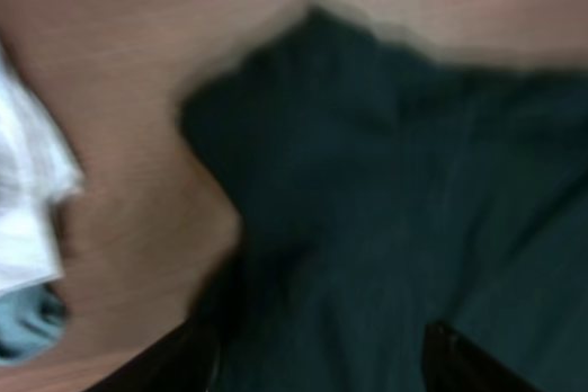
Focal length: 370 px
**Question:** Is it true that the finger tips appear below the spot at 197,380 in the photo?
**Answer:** No.

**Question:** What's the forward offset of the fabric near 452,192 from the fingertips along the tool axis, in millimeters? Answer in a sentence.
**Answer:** The gripper's remaining advance to be level with the fabric near 452,192 is 196 mm.

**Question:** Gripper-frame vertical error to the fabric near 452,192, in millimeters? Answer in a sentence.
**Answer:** The up/down offset of the fabric near 452,192 from the tool axis, in the gripper's frame, is 48 mm down.

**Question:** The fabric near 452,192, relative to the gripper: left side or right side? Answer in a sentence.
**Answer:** Relative to the end effector, the fabric near 452,192 falls on the right.

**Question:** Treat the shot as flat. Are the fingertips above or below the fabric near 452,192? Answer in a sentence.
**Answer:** In the shot, the fingertips are below the fabric near 452,192.

